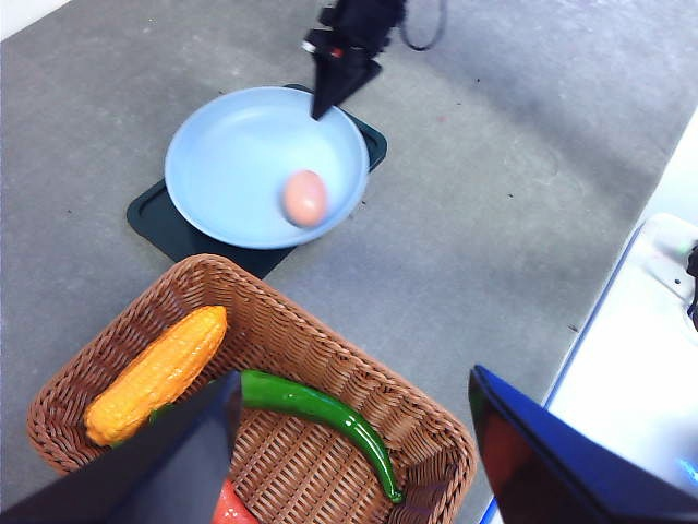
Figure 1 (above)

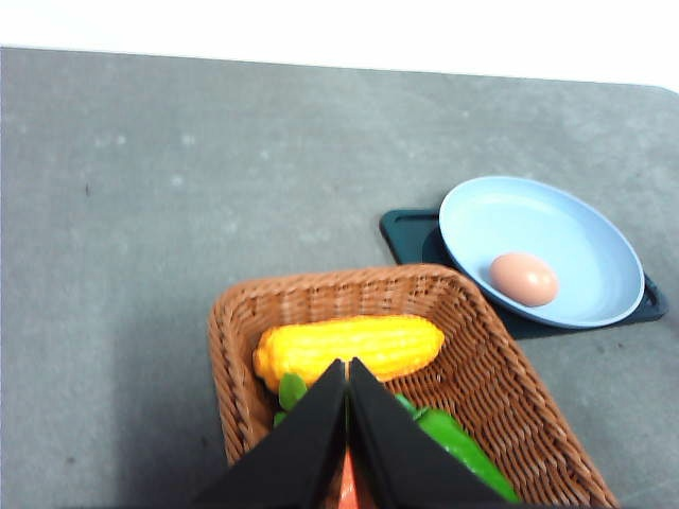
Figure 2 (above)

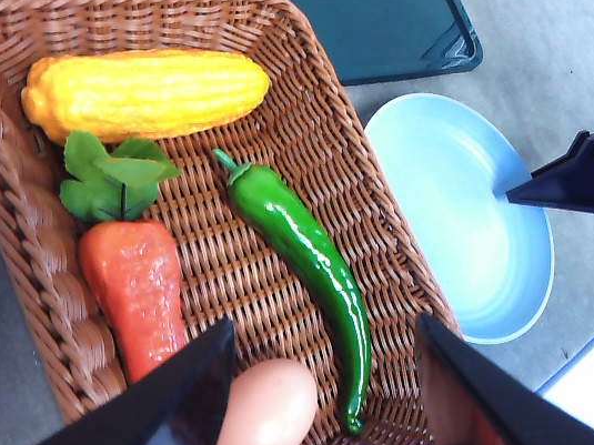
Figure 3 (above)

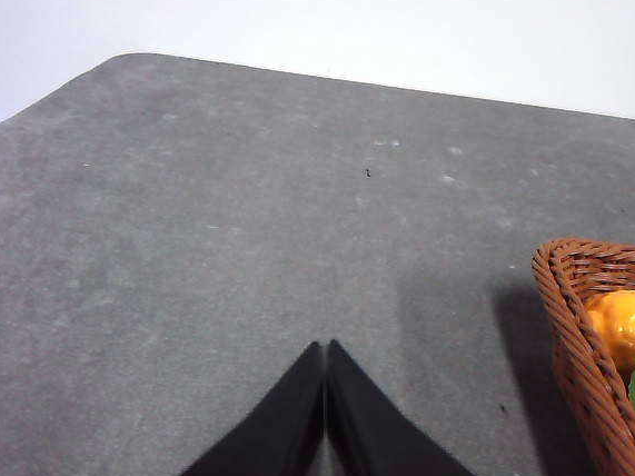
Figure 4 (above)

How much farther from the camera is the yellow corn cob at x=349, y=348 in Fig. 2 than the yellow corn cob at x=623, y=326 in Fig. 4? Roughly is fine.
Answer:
62 millimeters
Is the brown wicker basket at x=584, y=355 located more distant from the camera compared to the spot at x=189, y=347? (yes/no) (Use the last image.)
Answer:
no
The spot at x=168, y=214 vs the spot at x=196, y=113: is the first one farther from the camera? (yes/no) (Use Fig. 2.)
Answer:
no
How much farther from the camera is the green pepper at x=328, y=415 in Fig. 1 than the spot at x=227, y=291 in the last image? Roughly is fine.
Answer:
78 millimeters
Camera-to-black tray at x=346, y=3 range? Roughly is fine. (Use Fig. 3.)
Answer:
435 millimeters
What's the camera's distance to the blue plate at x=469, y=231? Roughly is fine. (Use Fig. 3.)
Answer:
416 millimeters
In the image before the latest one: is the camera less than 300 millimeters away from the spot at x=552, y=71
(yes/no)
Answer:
no
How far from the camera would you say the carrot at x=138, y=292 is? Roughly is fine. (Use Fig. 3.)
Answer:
240 millimeters
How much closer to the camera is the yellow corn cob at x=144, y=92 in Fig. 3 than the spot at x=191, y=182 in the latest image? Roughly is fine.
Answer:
179 millimeters
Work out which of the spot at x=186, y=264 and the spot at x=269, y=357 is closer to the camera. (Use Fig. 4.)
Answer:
the spot at x=269, y=357
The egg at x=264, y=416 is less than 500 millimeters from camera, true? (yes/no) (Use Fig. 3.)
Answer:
yes
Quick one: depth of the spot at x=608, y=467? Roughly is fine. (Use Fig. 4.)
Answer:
201 millimeters
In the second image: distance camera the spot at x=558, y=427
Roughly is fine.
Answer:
296 millimeters
